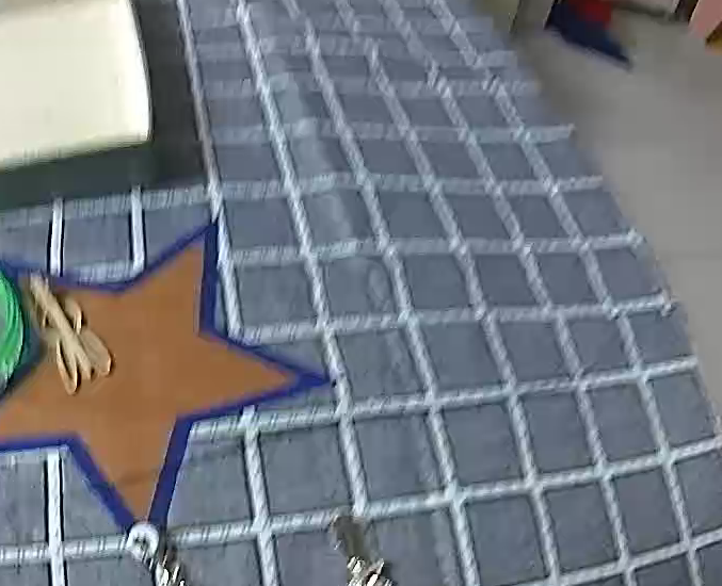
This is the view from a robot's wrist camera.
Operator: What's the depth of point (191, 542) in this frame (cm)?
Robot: Around 22.4 centimetres.
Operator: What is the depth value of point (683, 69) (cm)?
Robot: Around 177.7 centimetres.
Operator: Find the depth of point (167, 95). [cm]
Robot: Around 36.5 centimetres.
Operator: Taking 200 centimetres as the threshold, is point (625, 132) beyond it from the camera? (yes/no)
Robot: No.
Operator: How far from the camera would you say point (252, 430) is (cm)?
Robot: Around 25.4 centimetres.
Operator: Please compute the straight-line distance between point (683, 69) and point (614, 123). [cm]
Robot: Around 58.0 centimetres.
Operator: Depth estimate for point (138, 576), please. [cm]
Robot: Around 21.2 centimetres.
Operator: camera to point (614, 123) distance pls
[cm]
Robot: Around 147.3 centimetres.
